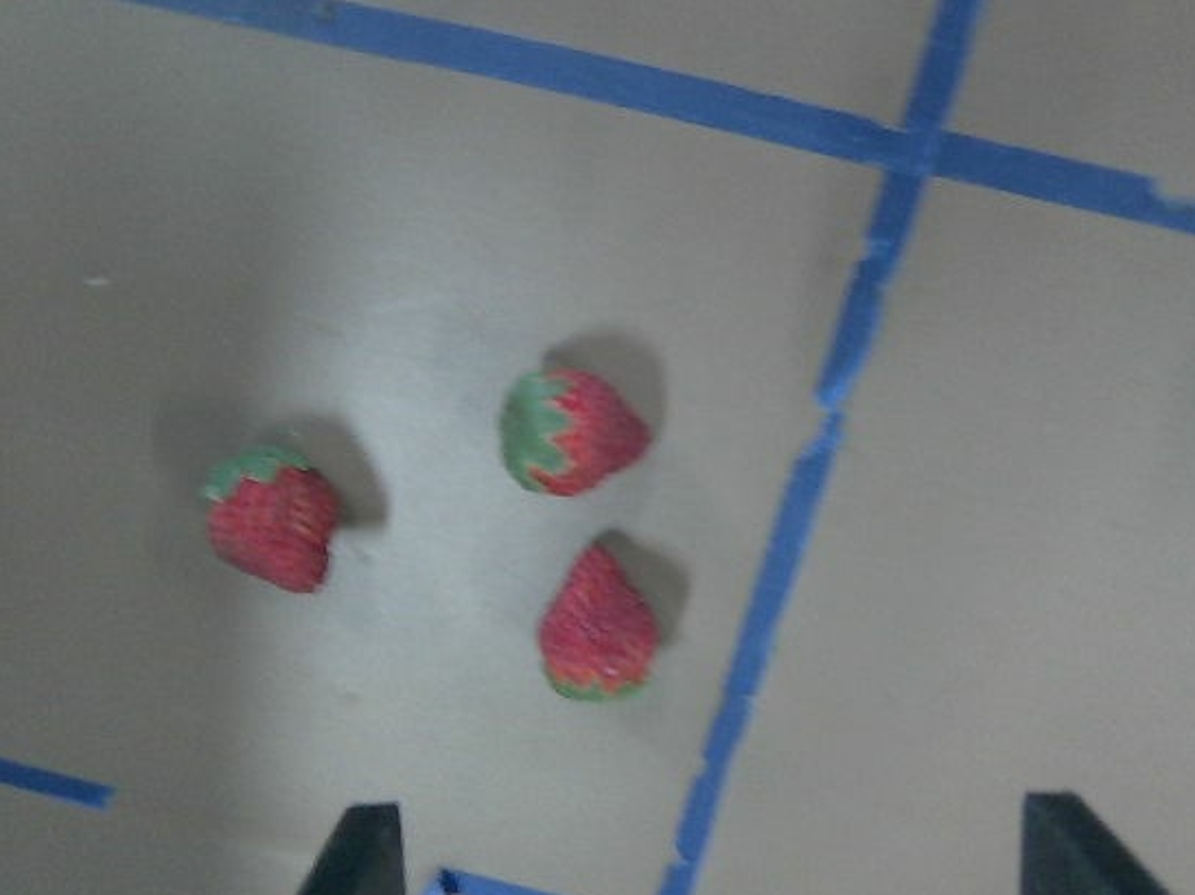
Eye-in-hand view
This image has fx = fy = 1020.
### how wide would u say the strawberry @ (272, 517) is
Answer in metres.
0.033m.

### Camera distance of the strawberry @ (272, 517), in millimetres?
246mm.

